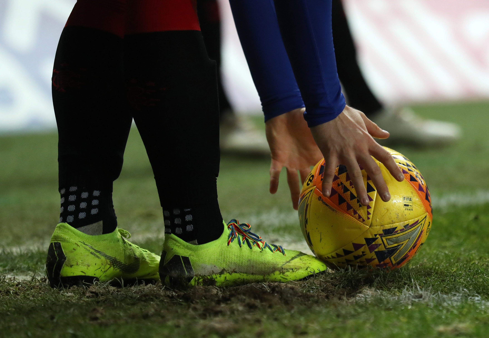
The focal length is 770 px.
Operator: For a 0.31 metres opening, is the football with triangle pattern at x=368, y=223 narrow enough?
Robot: yep
Operator: Please, the length of the neon green football boot at x=233, y=261?
Robot: 0.27 metres
Operator: Judging by the image, how wide do you think the neon green football boot at x=233, y=261 is?
Robot: 0.11 metres
Operator: What distance separates the football with triangle pattern at x=368, y=223 from the camera?
Robot: 1.28 metres
Operator: Tell me the distance from the viewpoint to the neon green football boot at x=233, y=261.
Robot: 1.26 metres
